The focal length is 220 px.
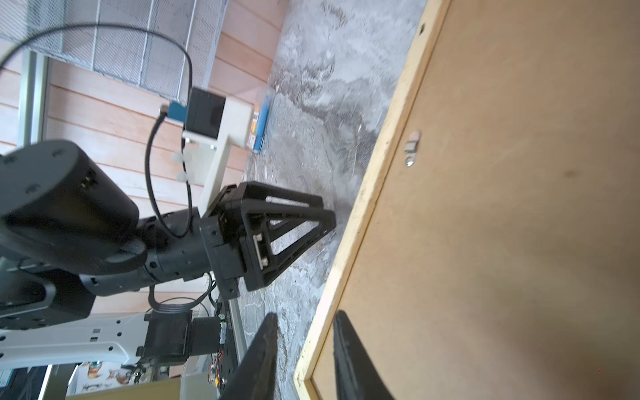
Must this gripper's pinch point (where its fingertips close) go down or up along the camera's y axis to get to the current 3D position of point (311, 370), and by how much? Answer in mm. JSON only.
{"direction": "down", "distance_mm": 94}

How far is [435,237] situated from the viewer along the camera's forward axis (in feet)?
0.43

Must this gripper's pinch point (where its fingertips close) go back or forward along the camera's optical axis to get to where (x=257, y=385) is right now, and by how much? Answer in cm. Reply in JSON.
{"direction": "back", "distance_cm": 3.5}

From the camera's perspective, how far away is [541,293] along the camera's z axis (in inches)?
3.54

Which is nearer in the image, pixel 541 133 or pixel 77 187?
pixel 541 133

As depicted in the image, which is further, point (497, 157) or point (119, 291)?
point (119, 291)

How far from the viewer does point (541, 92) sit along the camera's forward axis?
0.10m

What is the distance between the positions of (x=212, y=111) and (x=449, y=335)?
195 mm

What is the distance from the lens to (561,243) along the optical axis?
0.288ft

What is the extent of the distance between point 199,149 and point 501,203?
19.5 cm

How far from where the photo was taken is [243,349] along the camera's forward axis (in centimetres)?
38.1

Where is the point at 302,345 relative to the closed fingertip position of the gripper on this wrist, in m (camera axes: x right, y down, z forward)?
(-0.001, 0.099, 0.145)

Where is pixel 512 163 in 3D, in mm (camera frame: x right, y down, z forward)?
(99, -15, 106)

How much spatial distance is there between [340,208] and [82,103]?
633 mm

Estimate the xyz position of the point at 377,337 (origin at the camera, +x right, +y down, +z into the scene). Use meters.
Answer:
(0.049, 0.088, 0.149)

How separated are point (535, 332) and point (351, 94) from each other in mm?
224

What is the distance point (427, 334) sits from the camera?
0.403 ft

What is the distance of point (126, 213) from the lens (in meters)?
0.16

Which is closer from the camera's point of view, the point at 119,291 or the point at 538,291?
the point at 538,291

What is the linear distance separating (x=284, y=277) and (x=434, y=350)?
205mm

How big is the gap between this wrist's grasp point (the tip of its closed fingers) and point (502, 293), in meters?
0.09

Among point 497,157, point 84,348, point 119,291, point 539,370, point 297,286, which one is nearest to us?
point 539,370

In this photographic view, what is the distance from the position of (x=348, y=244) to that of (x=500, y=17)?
0.515 ft

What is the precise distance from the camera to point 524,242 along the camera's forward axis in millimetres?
97

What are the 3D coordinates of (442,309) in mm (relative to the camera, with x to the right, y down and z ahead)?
(73, 57, 119)

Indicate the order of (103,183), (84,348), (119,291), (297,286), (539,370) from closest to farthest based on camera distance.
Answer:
(539,370) → (103,183) → (119,291) → (297,286) → (84,348)

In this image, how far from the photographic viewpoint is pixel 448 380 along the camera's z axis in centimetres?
11.0
